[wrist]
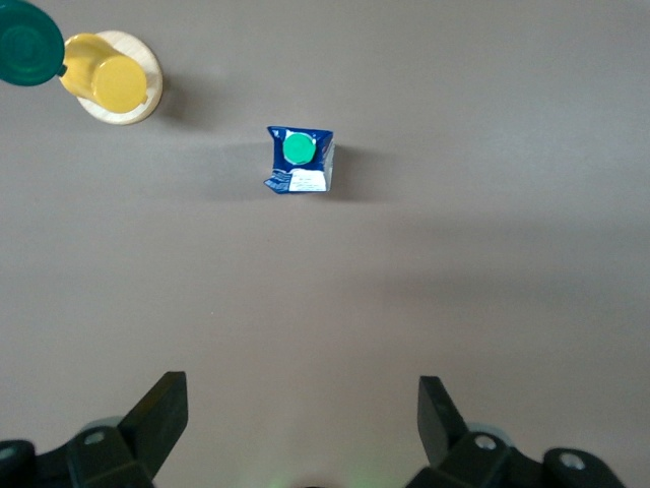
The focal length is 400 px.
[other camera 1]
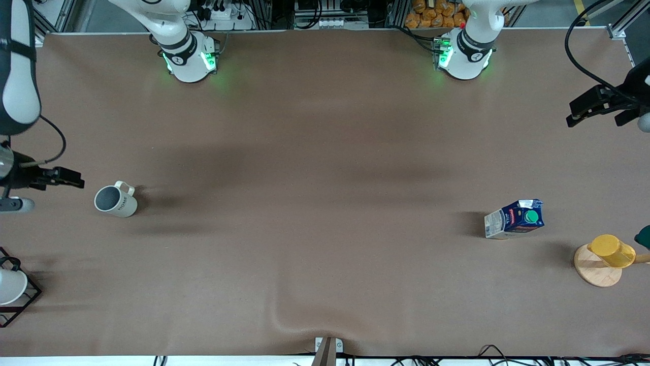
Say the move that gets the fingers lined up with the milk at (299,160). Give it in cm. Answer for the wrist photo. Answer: Left by 2.0cm, up by 13.2cm
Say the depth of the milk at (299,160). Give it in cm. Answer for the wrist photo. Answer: 41.0cm
